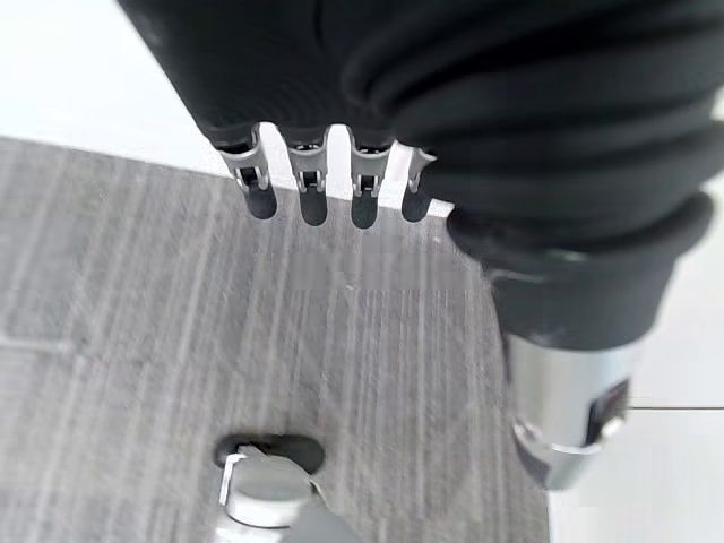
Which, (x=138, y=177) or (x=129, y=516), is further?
(x=138, y=177)

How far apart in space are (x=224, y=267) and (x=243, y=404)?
25.6 centimetres

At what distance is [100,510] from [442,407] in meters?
0.581

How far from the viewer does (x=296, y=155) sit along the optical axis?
16.0 centimetres

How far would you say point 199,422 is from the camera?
595 mm

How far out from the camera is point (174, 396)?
0.599 metres

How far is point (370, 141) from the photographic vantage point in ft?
0.394

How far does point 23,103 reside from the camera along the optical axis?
59.6cm

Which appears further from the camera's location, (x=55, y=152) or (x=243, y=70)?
(x=55, y=152)

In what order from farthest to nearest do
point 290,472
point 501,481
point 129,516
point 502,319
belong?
point 501,481
point 129,516
point 290,472
point 502,319

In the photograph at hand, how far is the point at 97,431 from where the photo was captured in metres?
0.565

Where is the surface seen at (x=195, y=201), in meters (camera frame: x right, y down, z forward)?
(-0.346, -0.179, 0.697)

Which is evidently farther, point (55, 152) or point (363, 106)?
point (55, 152)

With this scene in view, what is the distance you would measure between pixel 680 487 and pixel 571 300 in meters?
0.585

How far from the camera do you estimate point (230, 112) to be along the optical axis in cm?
8.1

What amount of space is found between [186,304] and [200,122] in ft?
2.045

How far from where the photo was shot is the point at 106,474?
55.1 cm

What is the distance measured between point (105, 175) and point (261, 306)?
0.394 metres

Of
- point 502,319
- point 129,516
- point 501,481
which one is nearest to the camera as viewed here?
point 502,319

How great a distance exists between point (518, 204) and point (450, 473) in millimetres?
701

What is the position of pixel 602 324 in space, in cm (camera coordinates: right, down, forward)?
(3.4, 0.5, 5.2)

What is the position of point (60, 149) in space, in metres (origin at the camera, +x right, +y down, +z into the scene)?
(-0.596, -0.275, 0.675)

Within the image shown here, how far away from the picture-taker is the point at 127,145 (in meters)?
0.676
